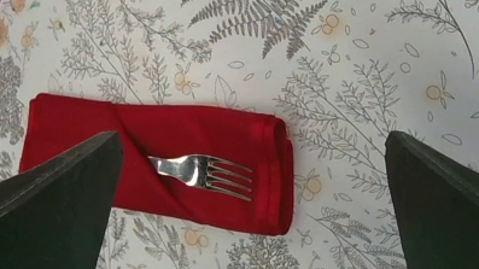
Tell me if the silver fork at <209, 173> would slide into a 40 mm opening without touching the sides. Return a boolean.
true
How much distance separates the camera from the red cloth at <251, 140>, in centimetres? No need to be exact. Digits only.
31
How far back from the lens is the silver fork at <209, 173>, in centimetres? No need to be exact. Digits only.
33
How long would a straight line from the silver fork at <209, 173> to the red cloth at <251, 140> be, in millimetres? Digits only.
48
